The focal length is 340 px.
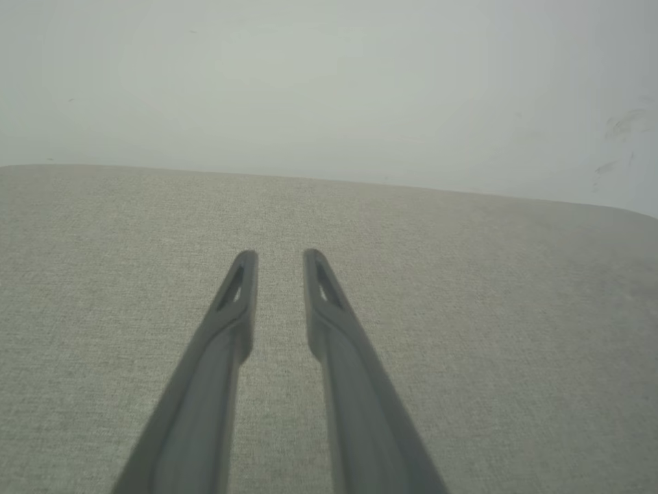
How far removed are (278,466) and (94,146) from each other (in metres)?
0.636

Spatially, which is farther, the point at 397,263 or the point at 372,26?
the point at 372,26

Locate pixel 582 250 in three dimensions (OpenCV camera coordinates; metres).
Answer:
(0.287, 0.004, 0.407)

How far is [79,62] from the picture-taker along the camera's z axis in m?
0.484

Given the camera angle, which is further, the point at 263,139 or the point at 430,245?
the point at 263,139

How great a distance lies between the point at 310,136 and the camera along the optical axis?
0.614 meters

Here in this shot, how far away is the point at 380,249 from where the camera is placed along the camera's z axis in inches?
13.26

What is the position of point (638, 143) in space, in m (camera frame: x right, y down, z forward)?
(0.635, -0.214, 0.724)

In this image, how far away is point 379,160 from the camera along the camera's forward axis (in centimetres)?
66.3

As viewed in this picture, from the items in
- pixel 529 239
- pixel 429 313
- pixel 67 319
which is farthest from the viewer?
pixel 529 239

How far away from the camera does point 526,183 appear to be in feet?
2.440

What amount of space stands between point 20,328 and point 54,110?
0.516 metres

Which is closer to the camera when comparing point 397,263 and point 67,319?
point 67,319

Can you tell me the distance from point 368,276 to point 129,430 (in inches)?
8.02

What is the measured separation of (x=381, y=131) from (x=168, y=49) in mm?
388

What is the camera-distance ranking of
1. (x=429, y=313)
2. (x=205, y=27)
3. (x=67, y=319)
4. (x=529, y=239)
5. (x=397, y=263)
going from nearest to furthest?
1. (x=67, y=319)
2. (x=429, y=313)
3. (x=397, y=263)
4. (x=529, y=239)
5. (x=205, y=27)

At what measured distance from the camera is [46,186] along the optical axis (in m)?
0.351

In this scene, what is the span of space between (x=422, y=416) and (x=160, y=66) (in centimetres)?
59.6

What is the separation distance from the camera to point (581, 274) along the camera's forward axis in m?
0.362

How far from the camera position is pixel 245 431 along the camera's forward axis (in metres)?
0.178

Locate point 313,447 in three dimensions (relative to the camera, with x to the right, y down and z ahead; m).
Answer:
(-0.008, 0.106, 0.181)

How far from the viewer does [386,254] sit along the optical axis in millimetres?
330

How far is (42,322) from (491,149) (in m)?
0.743
